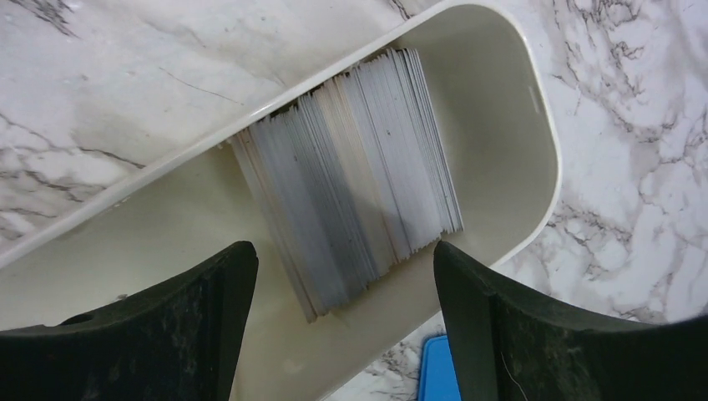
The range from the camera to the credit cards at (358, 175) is 155 millimeters.
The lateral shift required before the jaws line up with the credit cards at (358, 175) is 6 millimeters to the right.
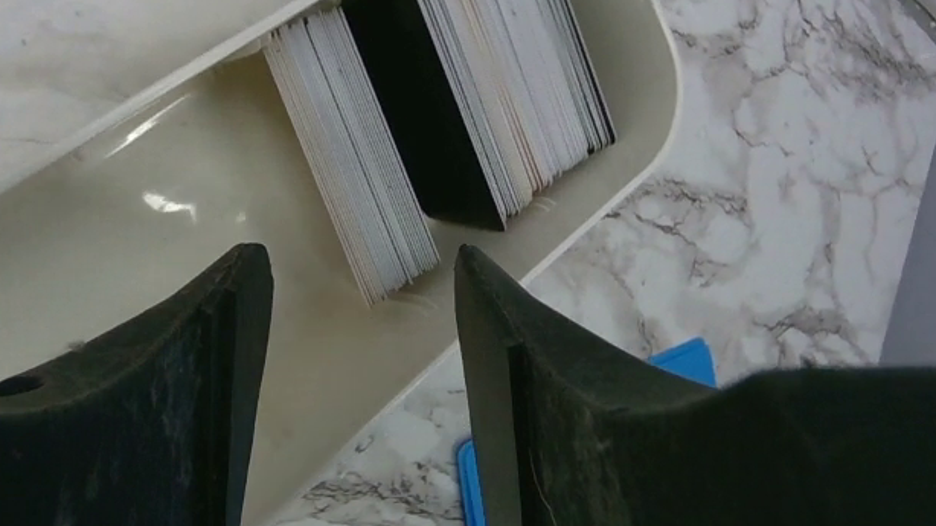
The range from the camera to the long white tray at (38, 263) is 199 millimeters.
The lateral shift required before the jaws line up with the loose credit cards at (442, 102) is 24 millimeters to the right.
